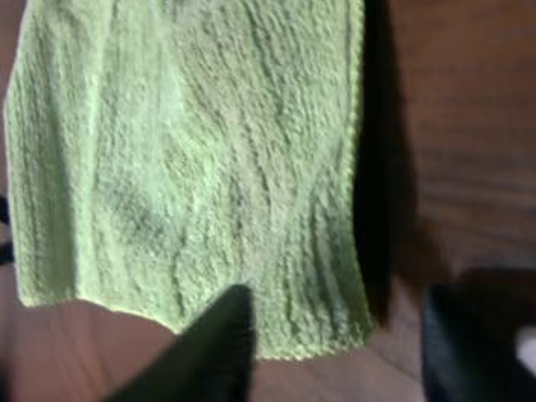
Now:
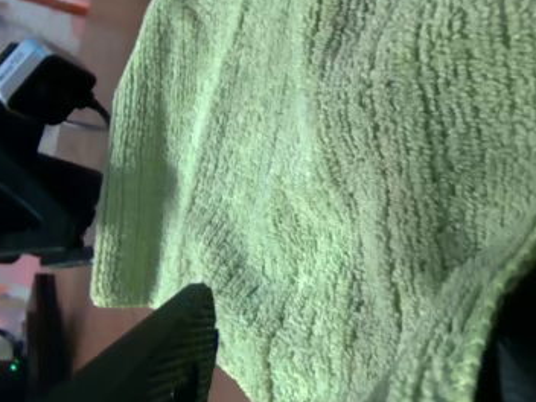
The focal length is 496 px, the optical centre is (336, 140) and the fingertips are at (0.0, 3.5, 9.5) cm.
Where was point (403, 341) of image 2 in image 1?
[273, 211]
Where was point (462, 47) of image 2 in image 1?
out of view
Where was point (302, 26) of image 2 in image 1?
out of view
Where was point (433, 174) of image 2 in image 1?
[265, 70]
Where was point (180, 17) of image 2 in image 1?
[57, 20]
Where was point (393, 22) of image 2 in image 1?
out of view
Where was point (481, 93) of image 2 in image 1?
out of view
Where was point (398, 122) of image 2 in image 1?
[233, 37]
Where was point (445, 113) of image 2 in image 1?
[265, 21]
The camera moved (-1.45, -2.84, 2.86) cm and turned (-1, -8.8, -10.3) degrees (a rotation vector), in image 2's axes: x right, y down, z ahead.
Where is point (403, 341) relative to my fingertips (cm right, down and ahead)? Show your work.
Match in image 1: (273, 211)
Lens distortion: small
With the camera's turn undone = (273, 211) rotated by (1, 8.8, 10.3) degrees = (338, 196)
Parallax in y = 196 − 341 = -145 px
Pixels from centre = 196 − 140 = 56 px
Depth = (focal length × move down − pixels from centre × move ahead) / parallax = (496 × (-2.84) − 56 × 2.86) / (-145) = (-1408.64 − 160.16) / (-145) = -1568.8 / (-145) = 10.8 cm
Right of the camera = (x − centre x) × depth / focal length = (403 − 336) × 10.8 / 496 = 1.5 cm
Down from the camera = (y − centre y) × depth / focal length = (341 − 140) × 10.8 / 496 = 4.4 cm
Offset = (right, down, depth) − fingertips = (1.5, 4.4, 10.8) − (0.0, 3.5, 9.5) = (1.5, 0.9, 1.3) cm
Between the fingers? maybe
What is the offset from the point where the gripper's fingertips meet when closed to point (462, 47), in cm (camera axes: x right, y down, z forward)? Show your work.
Match in image 1: out of view, so can't triangulate
Depth ≈ 9.6 cm
Right of the camera = (x − centre x) × depth / focal length = (462 − 336) × 9.6 / 496 = 2.4 cm
Down from the camera = (y − centre y) × depth / focal length = (47 − 140) × 9.6 / 496 = -1.8 cm
Offset = (right, down, depth) − fingertips = (2.4, -1.8, 9.6) − (0.0, 3.5, 9.5) = (2.4, -5.3, 0.1) cm
Between the fingers? no
